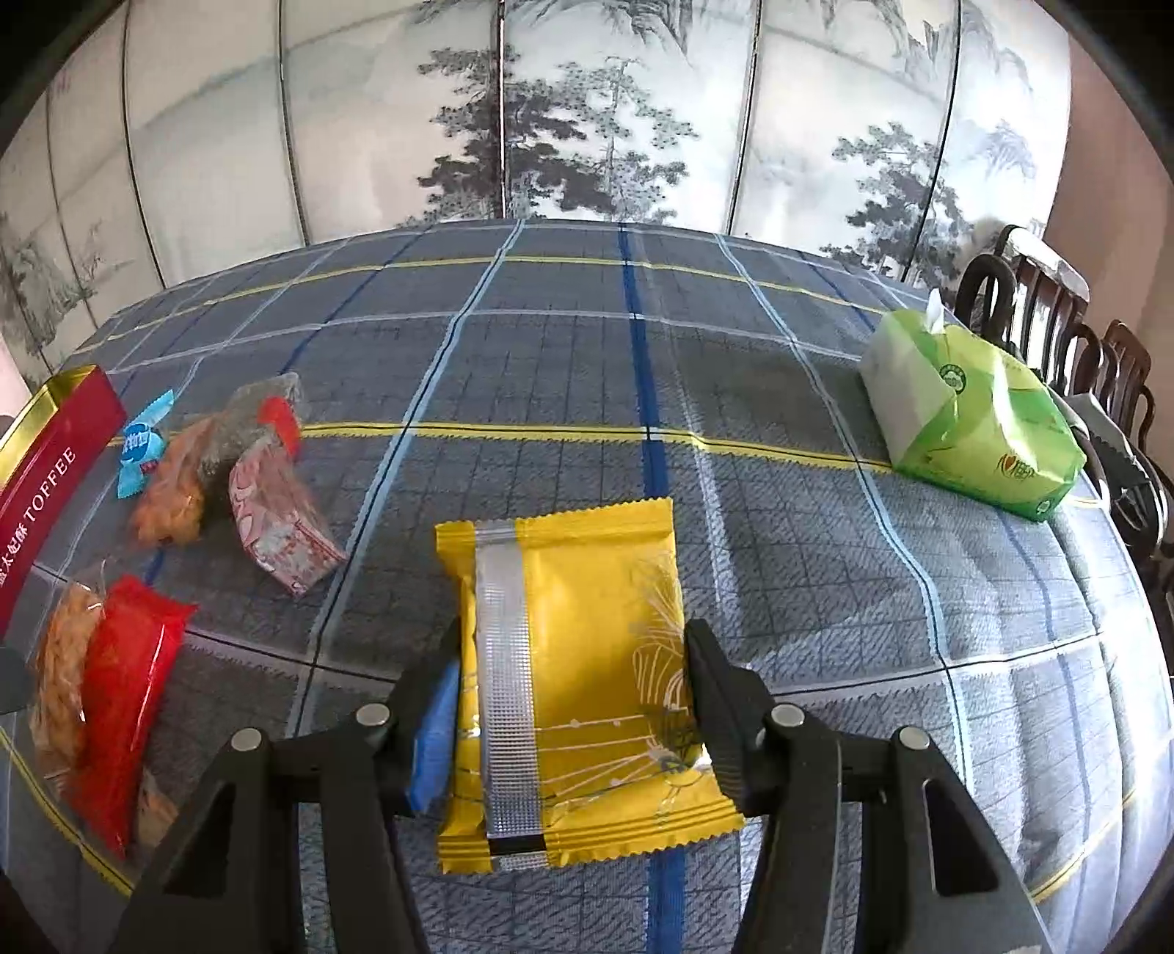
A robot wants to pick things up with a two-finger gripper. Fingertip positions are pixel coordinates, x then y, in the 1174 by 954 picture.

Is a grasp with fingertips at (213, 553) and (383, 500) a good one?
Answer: Yes

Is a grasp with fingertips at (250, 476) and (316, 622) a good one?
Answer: No

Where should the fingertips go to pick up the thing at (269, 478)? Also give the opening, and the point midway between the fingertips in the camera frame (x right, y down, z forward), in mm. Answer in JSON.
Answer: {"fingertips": [[237, 561], [340, 493]], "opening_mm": 48, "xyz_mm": [-105, 7, 139]}

